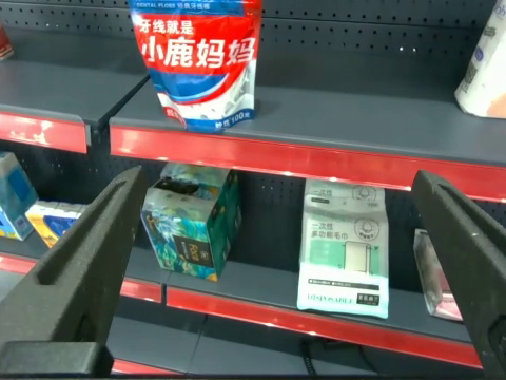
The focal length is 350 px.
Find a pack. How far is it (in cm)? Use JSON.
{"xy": [196, 35], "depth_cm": 38.2}
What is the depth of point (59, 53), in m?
0.660
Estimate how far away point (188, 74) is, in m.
0.406
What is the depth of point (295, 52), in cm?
65.0
